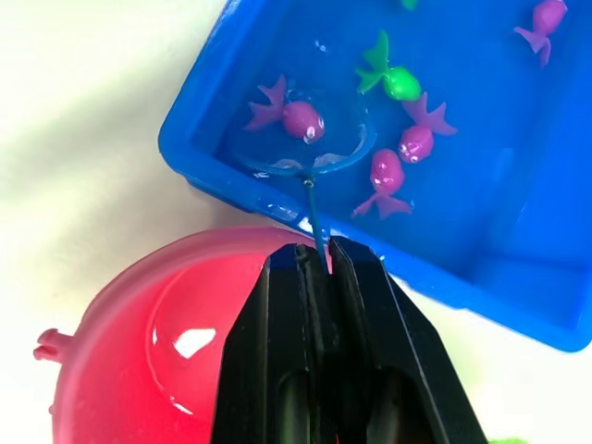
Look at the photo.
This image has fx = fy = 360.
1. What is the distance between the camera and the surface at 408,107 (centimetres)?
About 19.8 centimetres
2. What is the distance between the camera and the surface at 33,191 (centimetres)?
About 17.7 centimetres
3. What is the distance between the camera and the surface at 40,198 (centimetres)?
About 17.7 centimetres
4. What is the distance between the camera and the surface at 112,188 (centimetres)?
About 18.3 centimetres
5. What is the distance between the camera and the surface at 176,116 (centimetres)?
About 12.1 centimetres
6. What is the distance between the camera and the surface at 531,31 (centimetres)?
About 21.7 centimetres
